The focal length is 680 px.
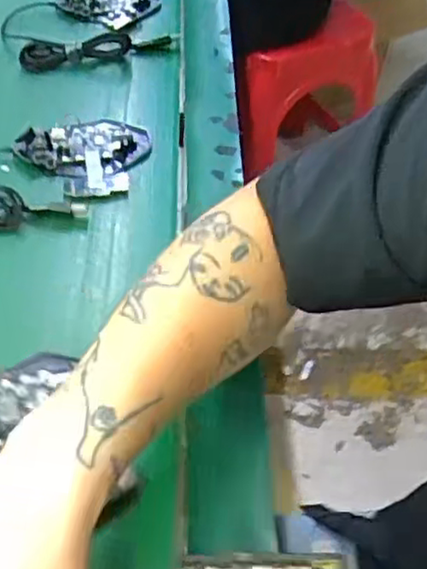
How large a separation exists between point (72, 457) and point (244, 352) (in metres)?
0.12

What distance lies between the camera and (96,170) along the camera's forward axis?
1.895 ft

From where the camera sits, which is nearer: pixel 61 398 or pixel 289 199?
pixel 61 398

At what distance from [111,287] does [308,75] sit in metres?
0.96

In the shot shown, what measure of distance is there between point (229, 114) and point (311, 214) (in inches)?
13.02

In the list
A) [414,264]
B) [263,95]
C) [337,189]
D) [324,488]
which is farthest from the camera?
[263,95]

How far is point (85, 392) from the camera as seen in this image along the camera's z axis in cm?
31.9

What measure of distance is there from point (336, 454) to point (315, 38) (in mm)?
787

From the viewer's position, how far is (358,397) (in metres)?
1.37

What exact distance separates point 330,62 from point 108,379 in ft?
3.86

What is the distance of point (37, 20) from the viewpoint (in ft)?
2.51

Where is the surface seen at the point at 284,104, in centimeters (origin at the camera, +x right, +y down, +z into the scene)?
(14.6, -37.1, 138.8)

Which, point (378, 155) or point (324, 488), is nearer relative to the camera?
point (378, 155)

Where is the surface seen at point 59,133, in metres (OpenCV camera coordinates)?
(-0.140, -0.136, 0.601)

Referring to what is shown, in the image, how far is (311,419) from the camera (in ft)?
4.35

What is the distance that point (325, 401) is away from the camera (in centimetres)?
135.6

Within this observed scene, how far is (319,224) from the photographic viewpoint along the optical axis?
13.64 inches

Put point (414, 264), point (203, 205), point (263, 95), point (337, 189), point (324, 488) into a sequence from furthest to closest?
1. point (263, 95)
2. point (324, 488)
3. point (203, 205)
4. point (337, 189)
5. point (414, 264)

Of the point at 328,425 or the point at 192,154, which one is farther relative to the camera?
the point at 328,425

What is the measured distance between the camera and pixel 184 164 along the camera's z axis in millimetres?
591

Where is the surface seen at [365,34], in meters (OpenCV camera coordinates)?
(0.305, -0.505, 1.361)

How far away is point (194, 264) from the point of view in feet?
1.21

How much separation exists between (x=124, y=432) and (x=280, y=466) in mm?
968
